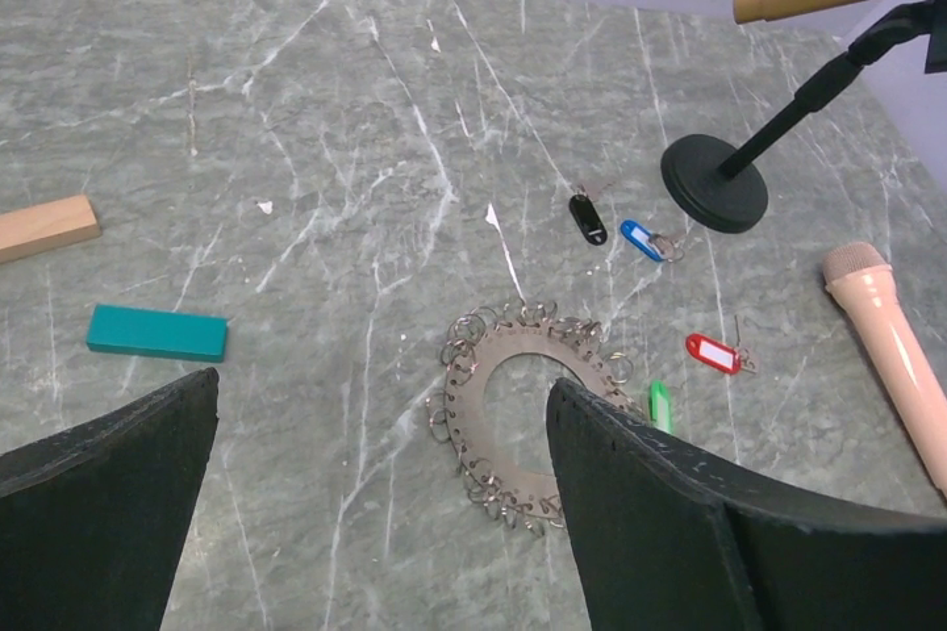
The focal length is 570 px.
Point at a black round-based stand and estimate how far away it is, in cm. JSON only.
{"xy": [724, 203], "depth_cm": 52.2}
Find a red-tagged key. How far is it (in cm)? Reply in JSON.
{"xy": [709, 351], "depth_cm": 45.6}
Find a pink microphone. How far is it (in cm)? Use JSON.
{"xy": [856, 268], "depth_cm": 49.7}
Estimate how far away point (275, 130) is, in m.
0.442
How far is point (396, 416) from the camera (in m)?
0.367
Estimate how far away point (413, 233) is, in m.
0.433
